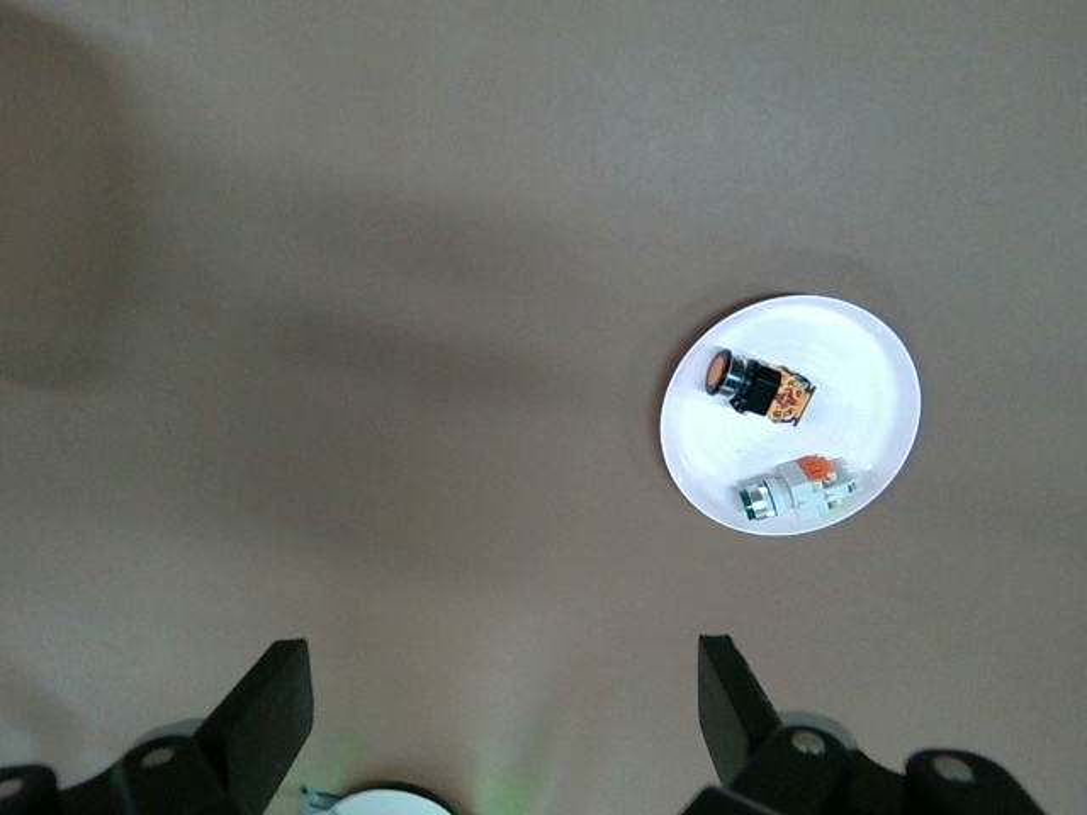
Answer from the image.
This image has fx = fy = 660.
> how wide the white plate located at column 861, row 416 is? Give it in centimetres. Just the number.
18.5
